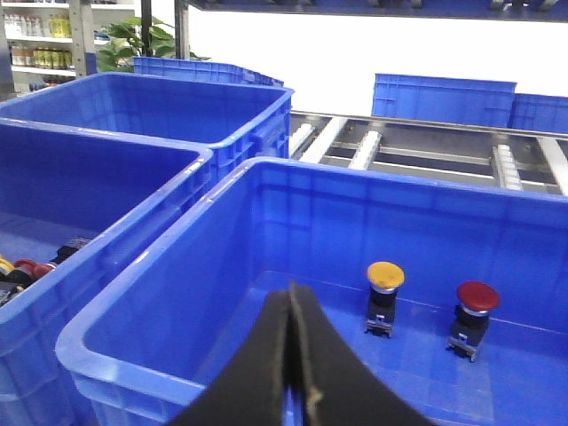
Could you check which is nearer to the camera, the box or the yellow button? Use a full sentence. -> Of the box and the yellow button, nearest the camera position is the box.
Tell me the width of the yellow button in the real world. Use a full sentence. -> A grasp on the yellow button requires a jaw opening of about 1.4 in.
